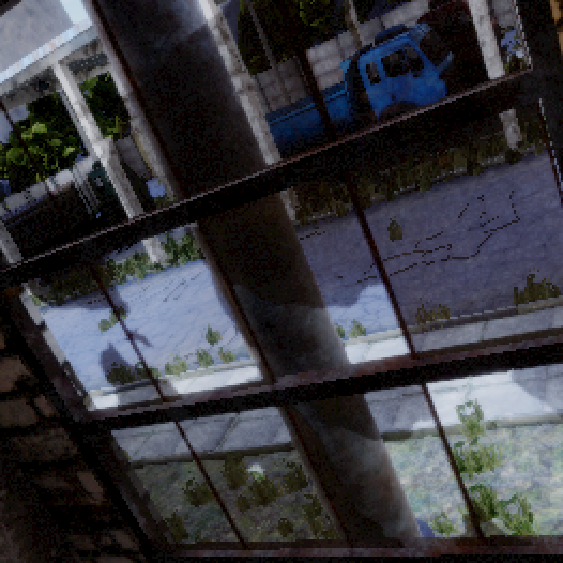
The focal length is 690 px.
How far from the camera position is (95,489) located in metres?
4.01

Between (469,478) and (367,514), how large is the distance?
369cm

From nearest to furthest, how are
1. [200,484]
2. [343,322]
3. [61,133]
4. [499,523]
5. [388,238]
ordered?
1. [499,523]
2. [200,484]
3. [343,322]
4. [388,238]
5. [61,133]

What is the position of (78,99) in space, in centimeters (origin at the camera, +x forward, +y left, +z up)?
(2429, 717, 619)

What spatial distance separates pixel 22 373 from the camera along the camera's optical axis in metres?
3.76

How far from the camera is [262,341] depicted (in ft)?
14.2

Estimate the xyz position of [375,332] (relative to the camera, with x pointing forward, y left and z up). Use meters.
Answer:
(12.83, -1.69, -1.02)

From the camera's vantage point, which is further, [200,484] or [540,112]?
[540,112]

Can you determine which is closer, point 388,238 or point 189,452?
point 189,452

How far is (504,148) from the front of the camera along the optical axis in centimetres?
2061

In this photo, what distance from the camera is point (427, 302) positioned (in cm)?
1315

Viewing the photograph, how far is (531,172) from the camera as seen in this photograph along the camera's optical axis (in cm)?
1766

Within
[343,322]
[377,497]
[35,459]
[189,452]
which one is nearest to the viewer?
[35,459]

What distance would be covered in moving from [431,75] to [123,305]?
1196 centimetres

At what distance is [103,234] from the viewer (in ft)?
10.3

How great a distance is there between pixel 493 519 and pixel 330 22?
151 feet

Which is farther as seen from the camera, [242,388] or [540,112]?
[540,112]

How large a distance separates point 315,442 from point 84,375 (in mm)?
14155

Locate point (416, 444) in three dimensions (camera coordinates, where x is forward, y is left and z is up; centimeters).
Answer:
(915, -177, -221)

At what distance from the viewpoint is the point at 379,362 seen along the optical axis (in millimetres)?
3047

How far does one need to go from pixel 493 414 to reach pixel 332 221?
12.6m

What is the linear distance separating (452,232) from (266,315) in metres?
12.5

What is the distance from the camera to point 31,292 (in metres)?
29.1
